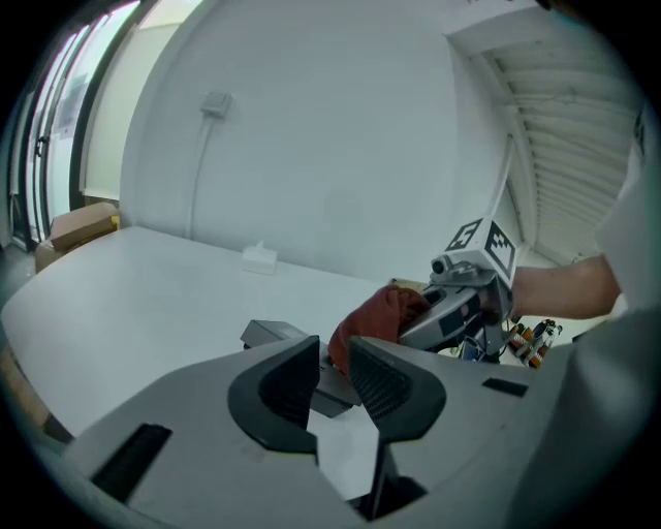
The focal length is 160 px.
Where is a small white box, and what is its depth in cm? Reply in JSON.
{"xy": [257, 257], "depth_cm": 42.4}
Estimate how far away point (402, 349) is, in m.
0.09
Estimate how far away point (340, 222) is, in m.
0.63
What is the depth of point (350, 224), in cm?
64.4
